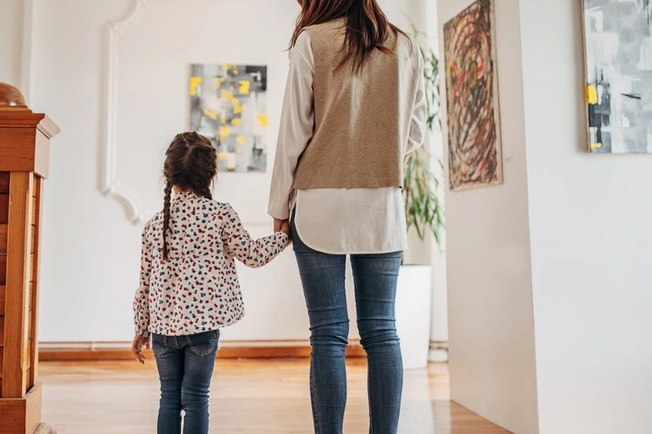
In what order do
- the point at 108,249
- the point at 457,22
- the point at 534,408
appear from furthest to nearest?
the point at 108,249, the point at 457,22, the point at 534,408

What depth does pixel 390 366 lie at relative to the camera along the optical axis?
58.6 inches

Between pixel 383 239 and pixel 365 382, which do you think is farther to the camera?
pixel 365 382

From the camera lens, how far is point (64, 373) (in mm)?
3266

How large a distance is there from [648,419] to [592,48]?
121 centimetres

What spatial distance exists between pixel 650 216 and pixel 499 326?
0.61m

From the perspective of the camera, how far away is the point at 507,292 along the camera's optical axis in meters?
2.23

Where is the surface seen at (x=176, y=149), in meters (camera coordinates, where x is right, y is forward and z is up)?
(-0.37, 1.58, 0.17)

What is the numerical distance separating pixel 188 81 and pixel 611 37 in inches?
98.1

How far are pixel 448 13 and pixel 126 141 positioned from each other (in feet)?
6.83

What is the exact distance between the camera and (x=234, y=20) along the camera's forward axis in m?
3.95

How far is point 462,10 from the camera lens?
258 centimetres

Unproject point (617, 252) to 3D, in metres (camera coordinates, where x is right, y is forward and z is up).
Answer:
(0.94, 2.11, -0.11)

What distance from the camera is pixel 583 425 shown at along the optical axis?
2.06m

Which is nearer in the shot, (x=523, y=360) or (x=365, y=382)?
(x=523, y=360)

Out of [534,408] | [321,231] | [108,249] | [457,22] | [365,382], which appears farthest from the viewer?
[108,249]

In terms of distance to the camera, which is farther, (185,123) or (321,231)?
(185,123)

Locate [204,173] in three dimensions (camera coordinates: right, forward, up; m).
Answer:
(-0.30, 1.59, 0.11)

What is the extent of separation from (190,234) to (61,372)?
7.07 feet

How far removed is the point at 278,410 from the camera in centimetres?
251

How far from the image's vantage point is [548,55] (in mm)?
2150

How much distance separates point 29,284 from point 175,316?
616mm

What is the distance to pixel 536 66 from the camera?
2142mm
